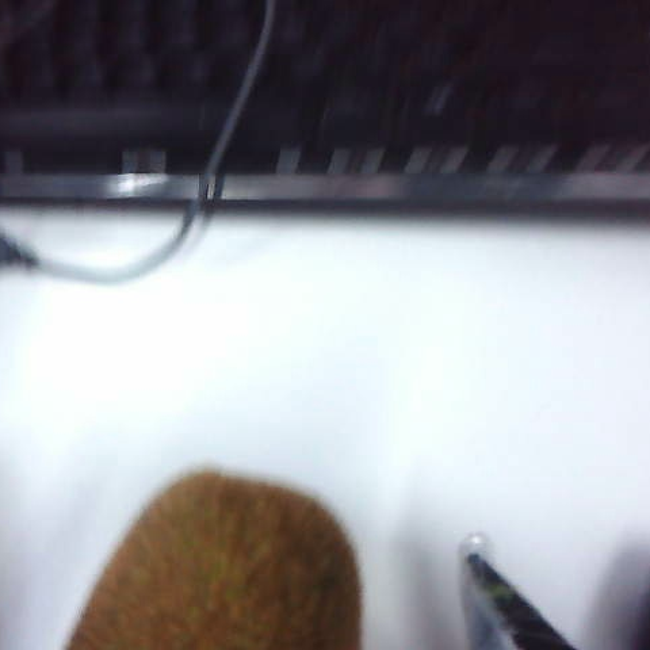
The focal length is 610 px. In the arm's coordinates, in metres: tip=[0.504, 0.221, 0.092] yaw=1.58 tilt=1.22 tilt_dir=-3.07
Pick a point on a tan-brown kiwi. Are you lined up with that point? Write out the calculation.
Tan-brown kiwi: pixel (232, 562)
Spot straight below the gripper: (225, 570)
Error right in the image ≈ 0.001 m
Error up in the image ≈ 0.001 m
Image right, in the arm's axes = (cos(yaw), sin(yaw)) = (cos(1.58), sin(1.58)) = (-0.009, 1.000)
Image up, in the arm's axes = (-sin(yaw), cos(yaw)) = (-1.000, -0.009)
Move = error right · image right + error up · image up = 0.001 · (-0.009, 1.000) + 0.001 · (-1.000, -0.009) = (-0.001, 0.001) m
Goal = tip + move = (0.504, 0.221) + (-0.001, 0.001) = (0.503, 0.222) m
Length of the move = √((-0.001)² + 0.001²) = 0.001 m
Lined up (within 0.02 m)? 0.001 < 0.02, so yes
